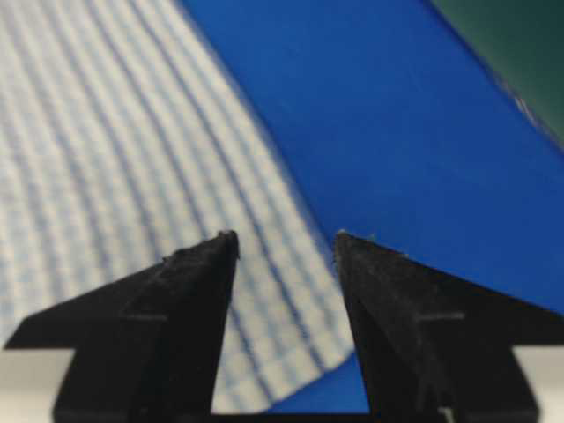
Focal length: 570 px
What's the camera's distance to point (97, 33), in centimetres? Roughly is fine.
40 cm from the camera.
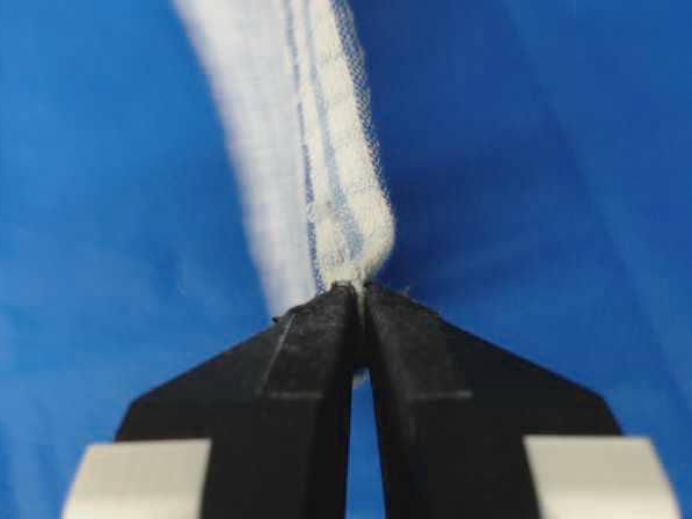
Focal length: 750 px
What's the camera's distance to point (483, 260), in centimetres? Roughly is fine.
32 cm from the camera.
